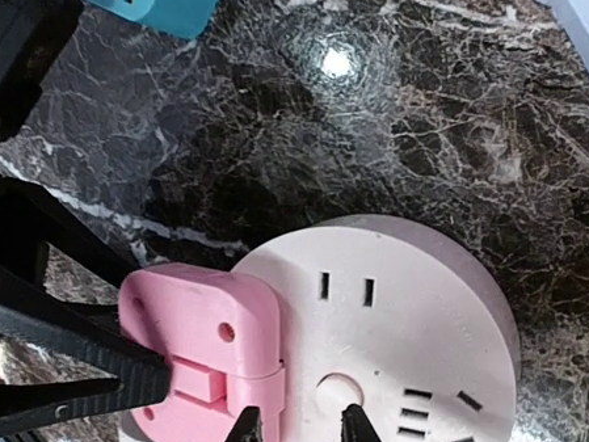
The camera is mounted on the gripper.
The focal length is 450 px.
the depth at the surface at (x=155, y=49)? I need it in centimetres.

Somewhere near 18.2 cm.

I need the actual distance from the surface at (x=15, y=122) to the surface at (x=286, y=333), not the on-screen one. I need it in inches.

I get 4.3 in.

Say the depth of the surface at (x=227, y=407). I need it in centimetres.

The depth is 12.5 cm.

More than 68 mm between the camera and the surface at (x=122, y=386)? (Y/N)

Y

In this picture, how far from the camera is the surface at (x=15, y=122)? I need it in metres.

About 0.123 m from the camera.

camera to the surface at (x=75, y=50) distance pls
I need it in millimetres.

211 mm.

